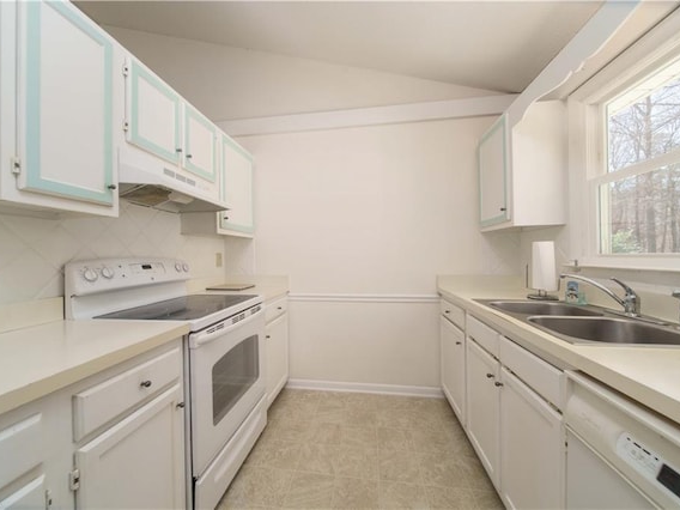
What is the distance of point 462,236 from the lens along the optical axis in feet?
7.65

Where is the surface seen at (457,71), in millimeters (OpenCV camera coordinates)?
(876, -1382, 2107)

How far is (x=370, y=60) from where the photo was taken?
7.19 ft

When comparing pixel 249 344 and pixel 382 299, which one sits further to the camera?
pixel 382 299

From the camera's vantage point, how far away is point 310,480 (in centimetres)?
144

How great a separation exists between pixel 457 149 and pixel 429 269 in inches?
40.6

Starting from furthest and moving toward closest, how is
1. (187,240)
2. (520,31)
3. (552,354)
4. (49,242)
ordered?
1. (187,240)
2. (520,31)
3. (49,242)
4. (552,354)

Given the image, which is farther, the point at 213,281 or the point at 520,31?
the point at 213,281

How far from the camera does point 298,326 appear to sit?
2.46 m

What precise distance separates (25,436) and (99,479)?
0.93 ft

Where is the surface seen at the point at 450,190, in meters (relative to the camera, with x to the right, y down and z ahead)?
(0.91, -0.53, 2.34)

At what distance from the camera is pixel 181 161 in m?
1.55

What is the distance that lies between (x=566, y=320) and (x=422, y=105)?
6.16 ft

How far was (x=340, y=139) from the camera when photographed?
2.42 meters

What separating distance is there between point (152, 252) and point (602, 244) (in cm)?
264

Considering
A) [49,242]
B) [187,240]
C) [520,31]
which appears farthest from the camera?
[187,240]

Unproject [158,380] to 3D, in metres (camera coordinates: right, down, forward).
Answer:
(-0.65, 0.44, 0.94)

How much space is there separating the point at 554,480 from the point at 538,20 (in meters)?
2.13

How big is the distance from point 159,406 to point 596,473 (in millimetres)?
1321

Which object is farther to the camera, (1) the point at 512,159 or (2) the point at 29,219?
(1) the point at 512,159

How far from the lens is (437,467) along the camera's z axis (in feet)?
5.09

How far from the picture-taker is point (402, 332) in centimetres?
236

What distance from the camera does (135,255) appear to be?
1565 mm
